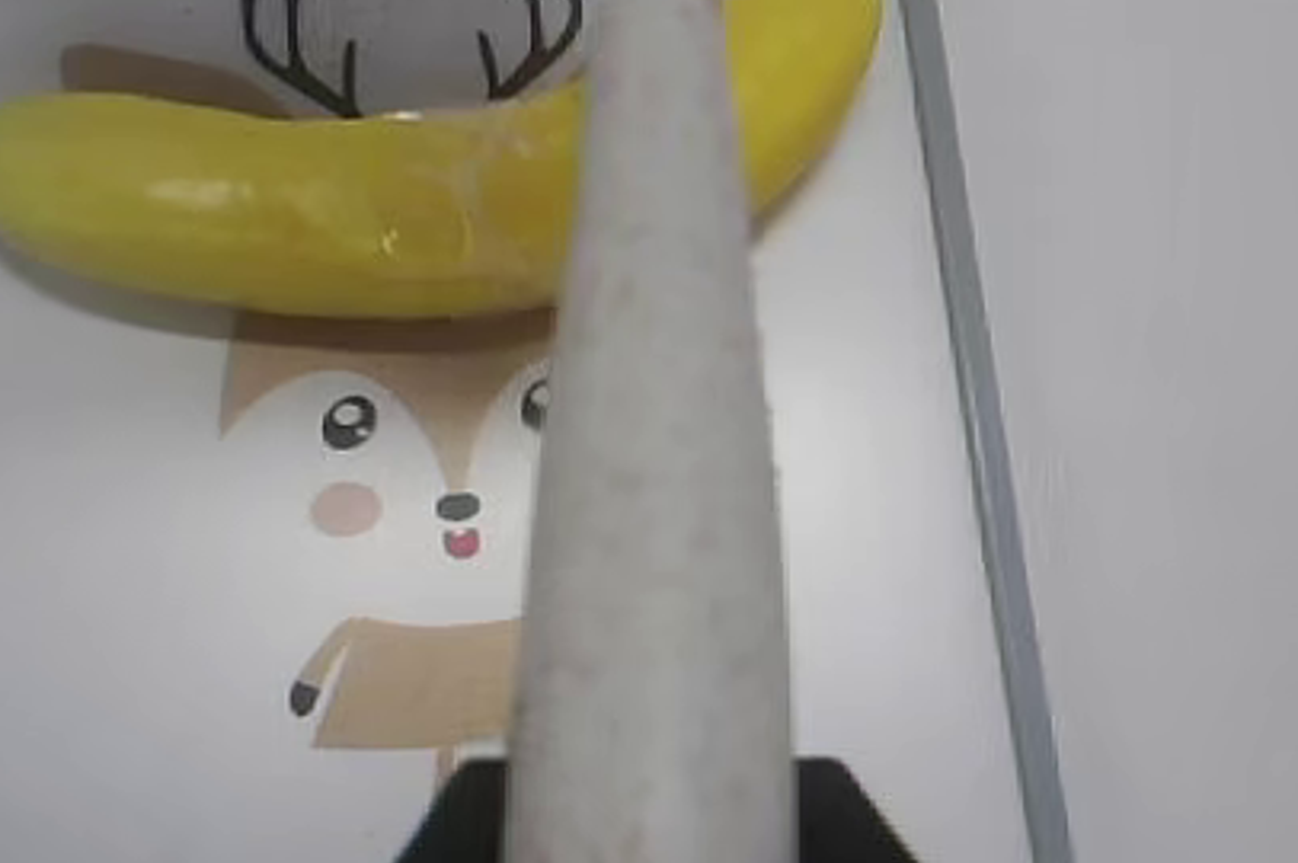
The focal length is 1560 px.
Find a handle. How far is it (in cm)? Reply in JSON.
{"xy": [653, 583], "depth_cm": 9.8}
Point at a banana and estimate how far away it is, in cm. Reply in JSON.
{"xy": [378, 183], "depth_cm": 28.5}
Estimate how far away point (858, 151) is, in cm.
32.2
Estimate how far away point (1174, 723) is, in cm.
30.9
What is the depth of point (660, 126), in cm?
11.7
